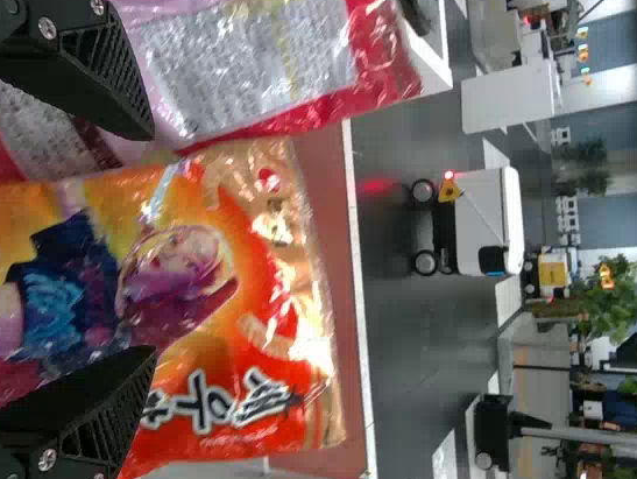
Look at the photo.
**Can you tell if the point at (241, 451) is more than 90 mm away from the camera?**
Yes.

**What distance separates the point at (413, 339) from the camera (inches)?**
127.9 in.

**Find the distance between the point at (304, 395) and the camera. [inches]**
8.6 in.

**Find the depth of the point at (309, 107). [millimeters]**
251 mm.

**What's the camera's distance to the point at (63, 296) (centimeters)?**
19.2 cm.

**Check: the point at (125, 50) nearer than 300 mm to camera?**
Yes.

